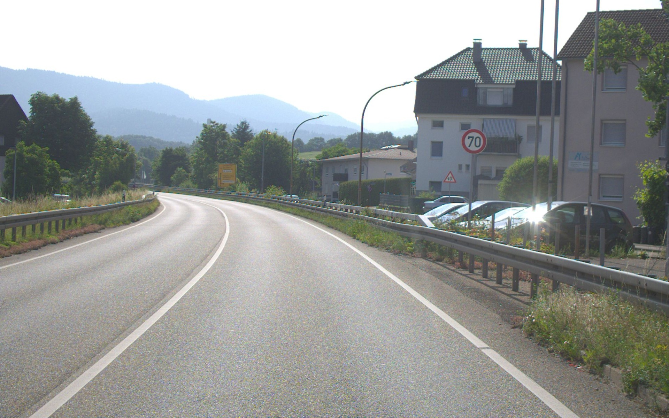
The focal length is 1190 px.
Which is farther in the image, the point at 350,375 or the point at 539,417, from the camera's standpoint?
the point at 350,375

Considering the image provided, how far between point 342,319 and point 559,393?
5.26 metres

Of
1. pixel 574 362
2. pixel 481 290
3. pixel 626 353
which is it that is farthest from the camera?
pixel 481 290

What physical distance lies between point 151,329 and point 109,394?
402 cm

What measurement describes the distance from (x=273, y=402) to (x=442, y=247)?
19.2 metres

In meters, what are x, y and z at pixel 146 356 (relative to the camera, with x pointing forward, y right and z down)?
(10.72, -1.66, 1.36)

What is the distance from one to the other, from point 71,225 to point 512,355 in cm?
2937

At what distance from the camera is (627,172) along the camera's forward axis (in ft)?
188

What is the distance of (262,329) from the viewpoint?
13.0 meters

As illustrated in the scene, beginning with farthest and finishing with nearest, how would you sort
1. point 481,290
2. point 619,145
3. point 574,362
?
point 619,145
point 481,290
point 574,362

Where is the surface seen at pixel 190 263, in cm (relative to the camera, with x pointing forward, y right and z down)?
(2410, -287, 117)

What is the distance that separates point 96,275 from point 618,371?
1317 centimetres

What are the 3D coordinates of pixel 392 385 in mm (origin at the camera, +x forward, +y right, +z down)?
(9278, 469, 1398)

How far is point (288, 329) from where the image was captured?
13089mm

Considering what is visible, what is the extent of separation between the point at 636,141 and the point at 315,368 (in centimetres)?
4951

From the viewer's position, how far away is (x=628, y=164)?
57.3m

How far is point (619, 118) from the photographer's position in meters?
57.5

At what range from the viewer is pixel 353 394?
8983mm

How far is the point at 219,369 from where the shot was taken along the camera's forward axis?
10.2m

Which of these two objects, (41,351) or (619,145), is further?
(619,145)

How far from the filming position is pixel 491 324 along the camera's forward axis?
1369 cm

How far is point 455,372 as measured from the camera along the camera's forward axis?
10026 mm

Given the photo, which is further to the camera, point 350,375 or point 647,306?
point 647,306
